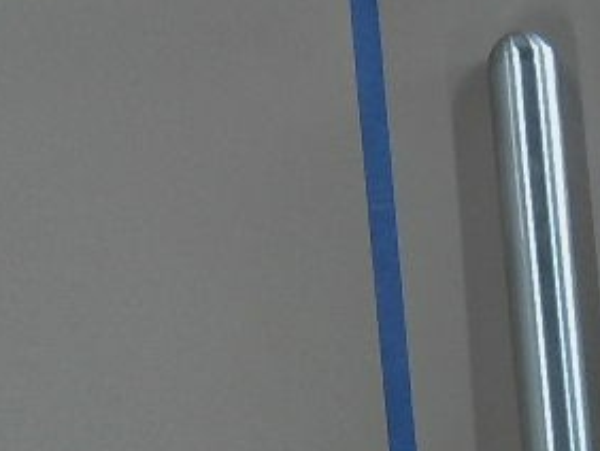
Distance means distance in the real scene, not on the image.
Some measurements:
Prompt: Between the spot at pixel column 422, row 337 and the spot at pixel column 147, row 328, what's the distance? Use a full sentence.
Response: A straight line from the spot at pixel column 422, row 337 to the spot at pixel column 147, row 328 would be 9.7 centimetres long.

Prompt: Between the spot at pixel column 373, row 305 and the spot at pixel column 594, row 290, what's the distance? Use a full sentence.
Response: A straight line from the spot at pixel column 373, row 305 to the spot at pixel column 594, row 290 would be 8.1 centimetres long.

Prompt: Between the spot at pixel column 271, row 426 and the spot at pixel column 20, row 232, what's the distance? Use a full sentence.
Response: A straight line from the spot at pixel column 271, row 426 to the spot at pixel column 20, row 232 would be 10.9 centimetres long.

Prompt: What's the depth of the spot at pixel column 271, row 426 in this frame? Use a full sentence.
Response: The spot at pixel column 271, row 426 has a depth from the camera of 35.0 centimetres.

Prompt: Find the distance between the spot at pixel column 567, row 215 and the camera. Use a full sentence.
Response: The depth of the spot at pixel column 567, row 215 is 34.0 centimetres.

